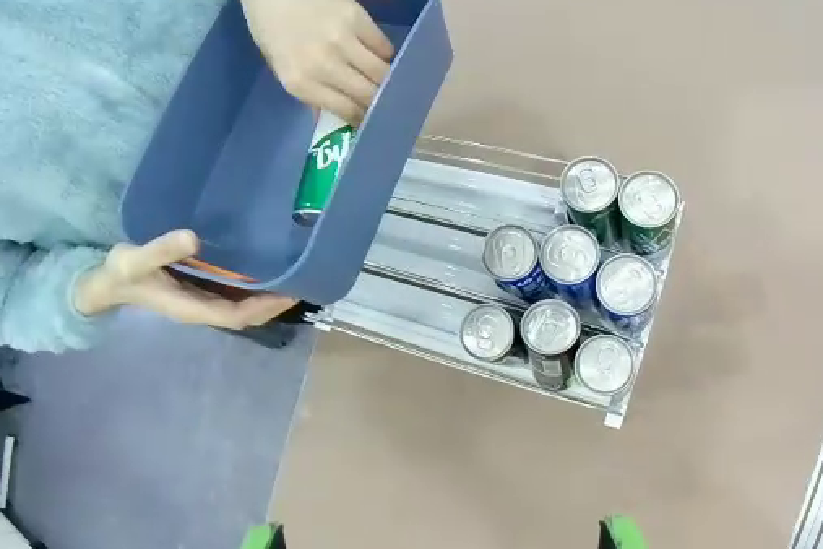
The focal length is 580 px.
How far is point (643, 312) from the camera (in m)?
0.474
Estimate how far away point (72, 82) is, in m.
0.402
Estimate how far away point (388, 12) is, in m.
0.452
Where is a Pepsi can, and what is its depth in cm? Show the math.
Pixel: (568, 259)
Edges: (541, 259), (597, 269)
Apparent size = √((597 − 541)² + (269 − 259)²) = 57 px
True size ≈ 4.9 cm
Distance = focal length × true size / apparent size = 580 × 4.9 / 57 = 49.9 cm
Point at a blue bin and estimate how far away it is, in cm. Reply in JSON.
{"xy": [223, 161], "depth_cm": 50.2}
